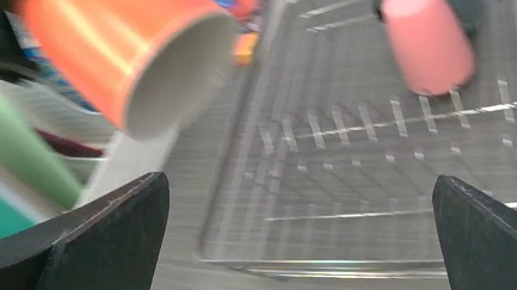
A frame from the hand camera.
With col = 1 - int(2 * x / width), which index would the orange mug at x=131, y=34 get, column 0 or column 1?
Column 1.
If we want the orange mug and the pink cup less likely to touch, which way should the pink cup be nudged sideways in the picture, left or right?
Right.
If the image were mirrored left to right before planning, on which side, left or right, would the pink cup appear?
Left.
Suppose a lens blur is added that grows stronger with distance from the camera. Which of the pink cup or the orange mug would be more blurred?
The pink cup.
